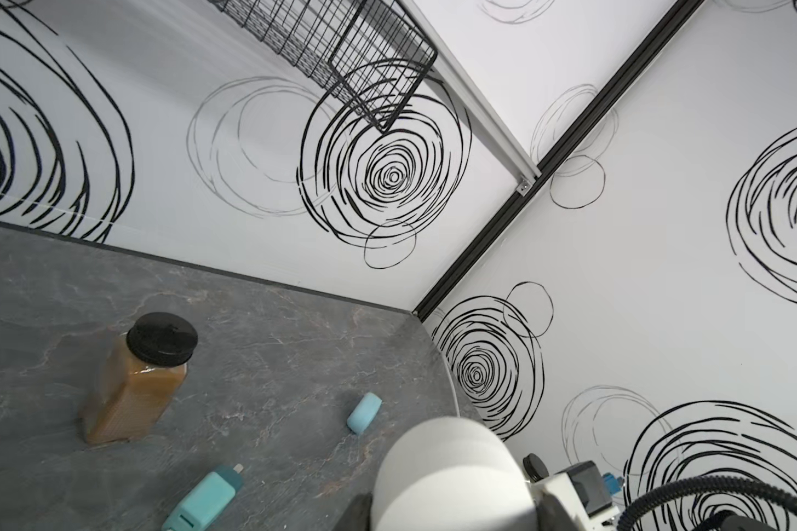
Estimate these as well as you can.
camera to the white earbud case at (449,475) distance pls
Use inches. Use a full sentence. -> Seen from the camera, the white earbud case at (449,475) lies at a depth of 3.2 inches.
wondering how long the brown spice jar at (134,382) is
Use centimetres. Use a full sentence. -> The estimated length of the brown spice jar at (134,382) is 11.2 centimetres.
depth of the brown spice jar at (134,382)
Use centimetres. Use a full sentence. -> From the viewpoint of this photo, the brown spice jar at (134,382) is 27.2 centimetres away.
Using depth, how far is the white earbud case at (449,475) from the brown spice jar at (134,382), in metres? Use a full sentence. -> The segment joining the white earbud case at (449,475) and the brown spice jar at (134,382) has a length of 0.304 metres.
